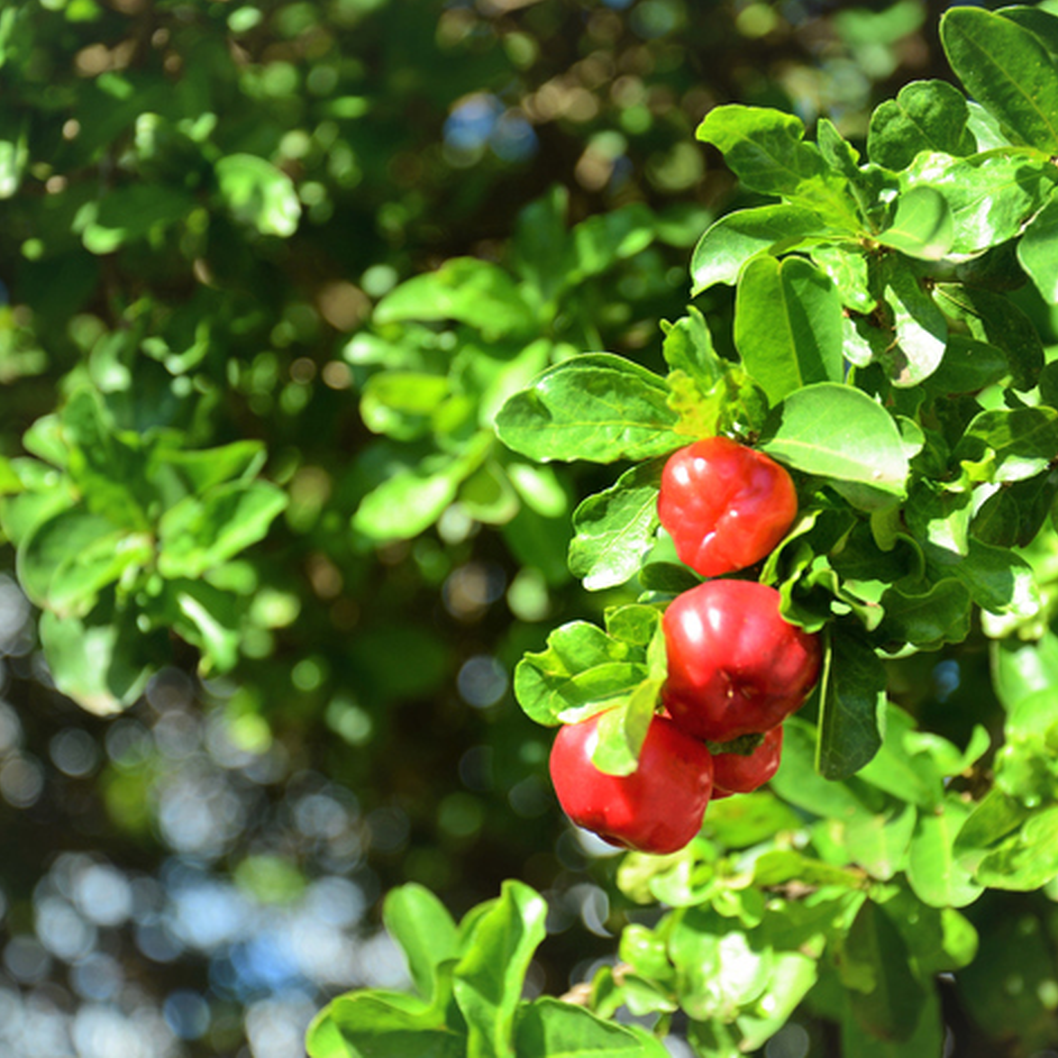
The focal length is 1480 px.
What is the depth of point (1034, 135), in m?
0.21
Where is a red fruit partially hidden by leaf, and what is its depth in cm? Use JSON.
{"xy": [639, 794], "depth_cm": 20.0}
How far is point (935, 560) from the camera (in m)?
0.20
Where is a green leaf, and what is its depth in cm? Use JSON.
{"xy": [591, 414], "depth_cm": 20.6}
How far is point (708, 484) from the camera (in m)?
0.20
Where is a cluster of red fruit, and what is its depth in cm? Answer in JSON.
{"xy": [704, 663], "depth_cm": 18.8}
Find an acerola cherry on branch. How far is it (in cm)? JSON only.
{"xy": [735, 661], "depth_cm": 18.6}
